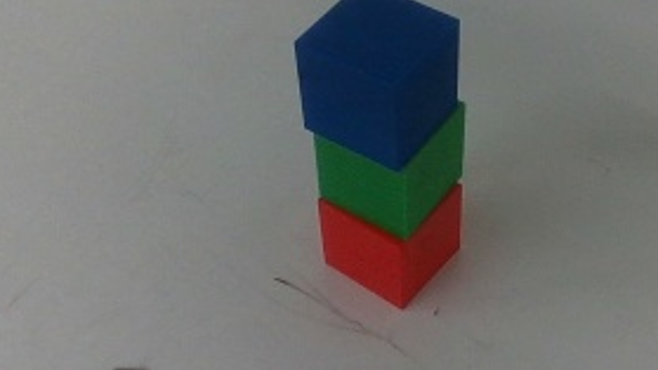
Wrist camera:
Who's closer to the camera, the red cube at (390, 265) or the blue cube at (376, 53)? -> blue cube
How wide is the blue cube at (376, 53) where the fingers would close on it, in mm? Digits only. -> 74
How much distance separates the camera from the green cube at (390, 196), in mm? Digits only. -> 474
